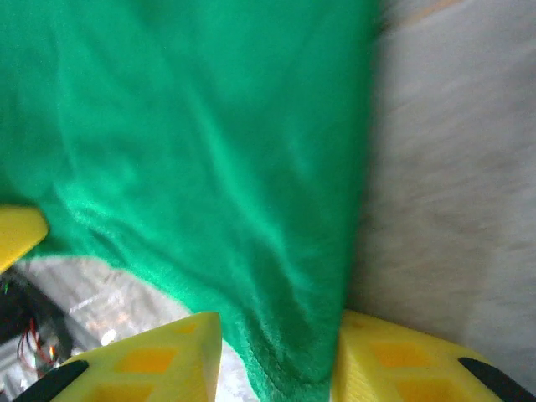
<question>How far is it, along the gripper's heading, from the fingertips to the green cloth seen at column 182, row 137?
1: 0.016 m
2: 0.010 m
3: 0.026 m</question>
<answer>3</answer>
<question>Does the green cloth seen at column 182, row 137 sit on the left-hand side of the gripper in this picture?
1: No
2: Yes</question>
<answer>2</answer>
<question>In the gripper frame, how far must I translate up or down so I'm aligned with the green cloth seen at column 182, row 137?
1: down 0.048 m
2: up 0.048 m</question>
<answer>2</answer>
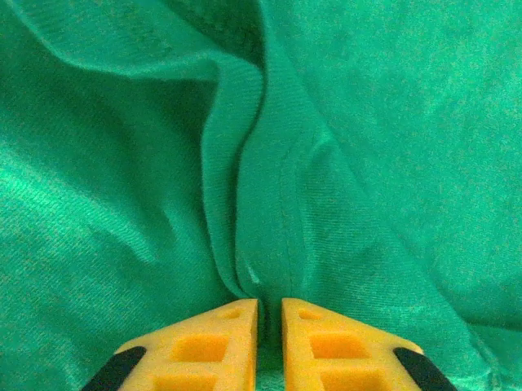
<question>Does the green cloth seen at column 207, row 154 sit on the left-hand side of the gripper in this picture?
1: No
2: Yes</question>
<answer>2</answer>
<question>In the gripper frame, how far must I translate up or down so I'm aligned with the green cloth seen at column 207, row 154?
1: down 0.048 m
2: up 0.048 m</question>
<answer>2</answer>
